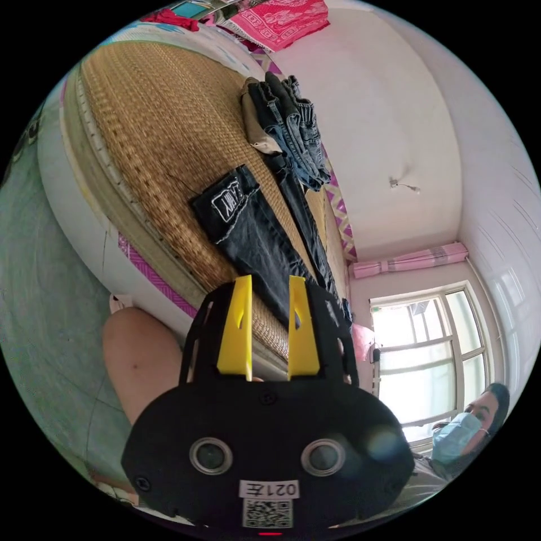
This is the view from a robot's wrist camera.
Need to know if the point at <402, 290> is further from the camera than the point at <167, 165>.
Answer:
Yep
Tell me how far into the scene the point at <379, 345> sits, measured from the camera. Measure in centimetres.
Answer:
211 centimeters
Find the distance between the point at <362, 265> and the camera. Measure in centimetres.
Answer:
285 centimeters
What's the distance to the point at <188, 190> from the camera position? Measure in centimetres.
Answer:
17 centimeters
